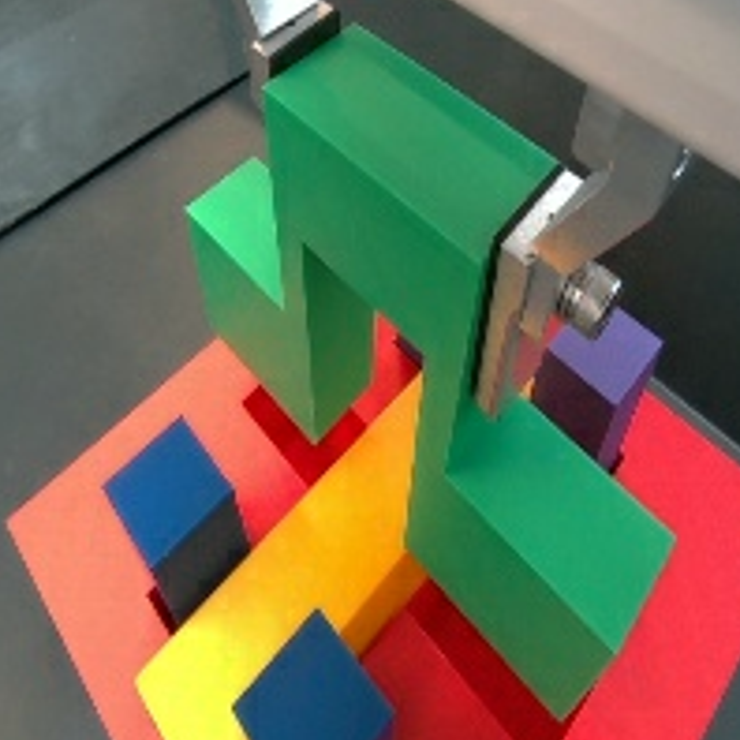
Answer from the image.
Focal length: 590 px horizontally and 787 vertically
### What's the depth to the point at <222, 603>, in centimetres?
About 18.7 centimetres

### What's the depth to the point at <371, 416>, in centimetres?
About 25.7 centimetres

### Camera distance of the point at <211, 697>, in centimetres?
About 17.3 centimetres

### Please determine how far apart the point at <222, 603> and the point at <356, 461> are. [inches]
About 2.3 inches

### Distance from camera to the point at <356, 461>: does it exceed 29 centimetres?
No

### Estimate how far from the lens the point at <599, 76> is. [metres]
About 0.075 metres

